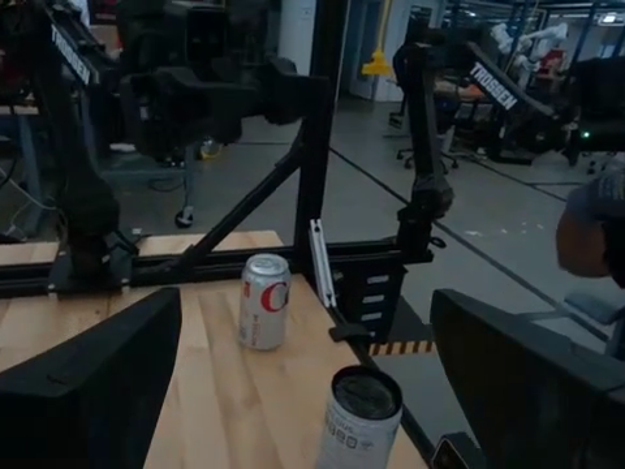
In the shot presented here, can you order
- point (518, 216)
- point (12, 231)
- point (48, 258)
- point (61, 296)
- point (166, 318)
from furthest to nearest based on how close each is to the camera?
point (518, 216) → point (12, 231) → point (48, 258) → point (61, 296) → point (166, 318)

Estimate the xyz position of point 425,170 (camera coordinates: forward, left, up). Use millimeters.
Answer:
(782, -202, 116)

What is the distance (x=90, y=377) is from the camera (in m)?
0.058

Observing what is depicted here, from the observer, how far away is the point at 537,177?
521.7 centimetres

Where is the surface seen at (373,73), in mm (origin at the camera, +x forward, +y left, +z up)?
(1663, -231, 624)

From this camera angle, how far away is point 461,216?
3747 mm

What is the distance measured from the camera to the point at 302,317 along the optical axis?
2.170ft

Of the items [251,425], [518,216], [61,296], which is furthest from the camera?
[518,216]

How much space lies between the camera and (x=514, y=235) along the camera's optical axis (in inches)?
137.84

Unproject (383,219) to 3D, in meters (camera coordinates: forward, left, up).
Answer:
(3.373, -0.549, 0.117)

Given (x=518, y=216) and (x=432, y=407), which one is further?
(x=518, y=216)

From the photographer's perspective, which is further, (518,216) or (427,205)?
(518,216)

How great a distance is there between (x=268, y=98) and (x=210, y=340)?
348 millimetres

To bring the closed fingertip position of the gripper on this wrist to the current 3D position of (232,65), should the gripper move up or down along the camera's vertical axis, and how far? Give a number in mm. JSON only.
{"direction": "up", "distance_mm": 176}

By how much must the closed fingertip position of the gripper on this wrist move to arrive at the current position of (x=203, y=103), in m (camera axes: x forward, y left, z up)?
(0.196, 0.082, 0.116)

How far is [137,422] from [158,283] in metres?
0.655

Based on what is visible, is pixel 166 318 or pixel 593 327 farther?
pixel 593 327

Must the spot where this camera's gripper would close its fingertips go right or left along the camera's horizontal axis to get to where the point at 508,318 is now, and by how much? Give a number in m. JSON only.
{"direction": "right", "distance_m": 0.039}

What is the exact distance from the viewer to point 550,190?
4.779 m

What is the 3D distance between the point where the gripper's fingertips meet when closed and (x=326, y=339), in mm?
526

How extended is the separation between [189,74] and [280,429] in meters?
0.374

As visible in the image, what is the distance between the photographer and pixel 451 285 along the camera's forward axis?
2.599 meters

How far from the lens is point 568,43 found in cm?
460.1

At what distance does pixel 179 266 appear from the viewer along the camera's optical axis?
697 mm

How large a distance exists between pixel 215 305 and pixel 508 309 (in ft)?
7.183

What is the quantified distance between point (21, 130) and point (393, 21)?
14.114ft

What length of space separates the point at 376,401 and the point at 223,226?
444 millimetres
